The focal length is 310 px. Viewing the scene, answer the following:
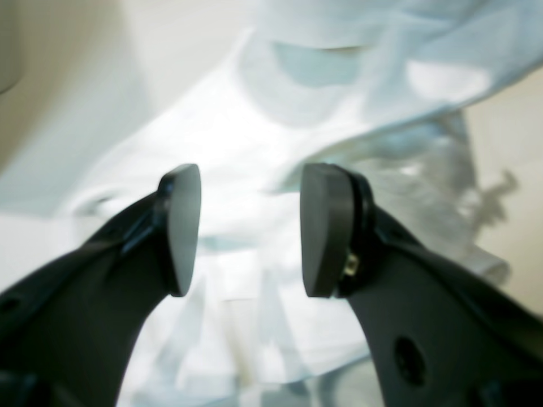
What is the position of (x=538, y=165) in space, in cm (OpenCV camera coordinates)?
(20.9, -3.0, 24.4)

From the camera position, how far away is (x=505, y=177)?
0.243 meters

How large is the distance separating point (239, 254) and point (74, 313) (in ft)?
0.592

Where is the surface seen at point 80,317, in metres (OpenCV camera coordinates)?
(-0.039, 0.023, 0.061)

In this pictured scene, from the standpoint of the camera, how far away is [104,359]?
6.9 centimetres

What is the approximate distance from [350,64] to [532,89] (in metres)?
0.155

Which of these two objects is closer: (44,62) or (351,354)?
(351,354)

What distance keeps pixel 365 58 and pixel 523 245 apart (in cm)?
20.3

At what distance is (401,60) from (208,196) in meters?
0.217

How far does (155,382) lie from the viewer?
0.699ft

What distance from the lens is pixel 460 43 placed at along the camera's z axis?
0.289 metres

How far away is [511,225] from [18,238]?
39.9 cm

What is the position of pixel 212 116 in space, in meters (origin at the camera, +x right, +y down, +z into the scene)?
(-0.055, -0.081, 0.285)

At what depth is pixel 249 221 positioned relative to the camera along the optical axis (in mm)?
247

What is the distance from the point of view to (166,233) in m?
0.084

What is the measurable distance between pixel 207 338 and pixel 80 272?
7.00 inches

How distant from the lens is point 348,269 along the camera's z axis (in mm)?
88

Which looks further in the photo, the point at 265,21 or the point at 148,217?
the point at 265,21

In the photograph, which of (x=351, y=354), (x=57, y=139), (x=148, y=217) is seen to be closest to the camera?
(x=148, y=217)

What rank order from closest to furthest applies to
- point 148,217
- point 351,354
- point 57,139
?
point 148,217, point 351,354, point 57,139

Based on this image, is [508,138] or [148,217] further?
[508,138]

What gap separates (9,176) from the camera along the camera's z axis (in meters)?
0.282

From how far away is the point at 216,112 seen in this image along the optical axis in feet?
0.942
